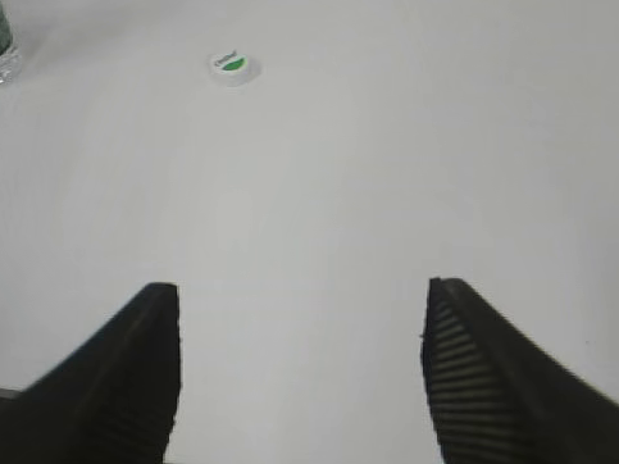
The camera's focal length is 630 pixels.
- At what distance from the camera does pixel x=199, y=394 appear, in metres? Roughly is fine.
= 0.33
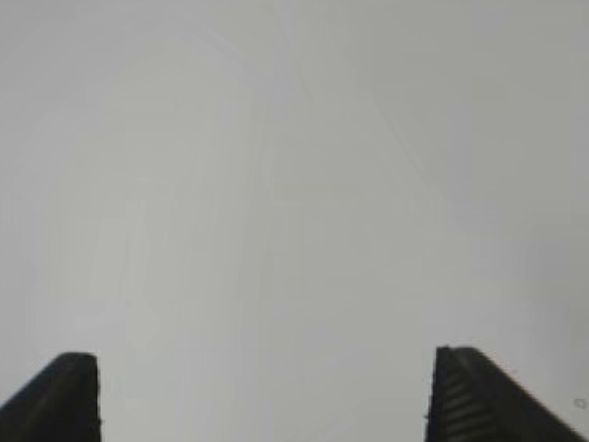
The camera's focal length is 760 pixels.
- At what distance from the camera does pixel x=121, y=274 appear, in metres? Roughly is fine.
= 0.39
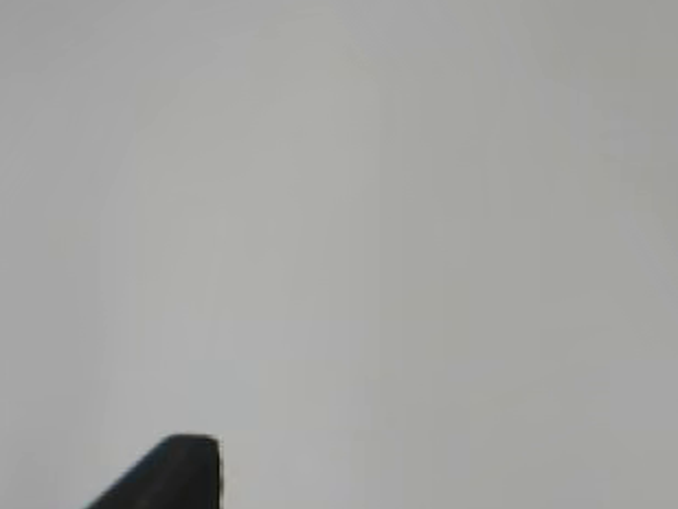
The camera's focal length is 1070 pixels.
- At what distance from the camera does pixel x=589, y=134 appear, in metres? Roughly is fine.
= 0.45
